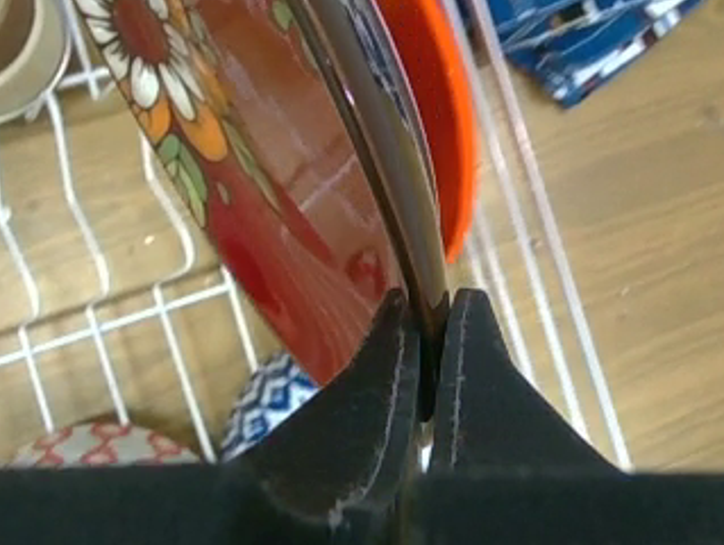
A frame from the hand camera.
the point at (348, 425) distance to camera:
9 centimetres.
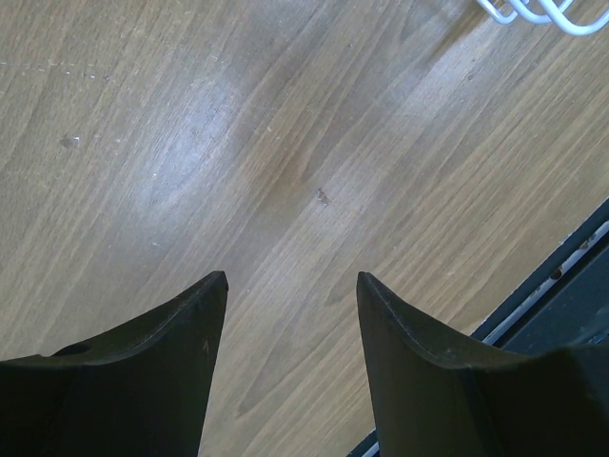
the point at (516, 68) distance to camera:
22 centimetres.
